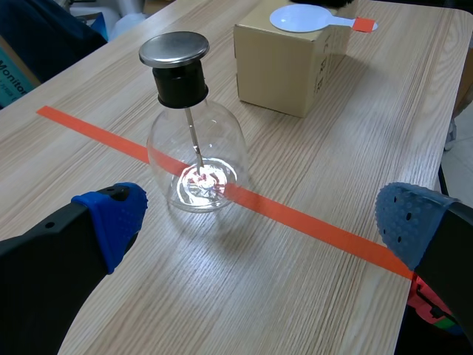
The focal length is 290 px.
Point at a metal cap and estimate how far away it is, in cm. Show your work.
Position in the image: (173, 49)
Edges: (139, 54), (208, 44)
Apparent span = sqrt((208 - 139)^2 + (54 - 44)^2) = 70 px
True span: about 4.8 cm
Distance = focal length * true span / apparent span = 290 * 4.8 / 70 = 19.9 cm
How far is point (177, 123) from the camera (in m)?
0.23
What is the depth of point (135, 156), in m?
0.36
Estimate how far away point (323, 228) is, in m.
0.27
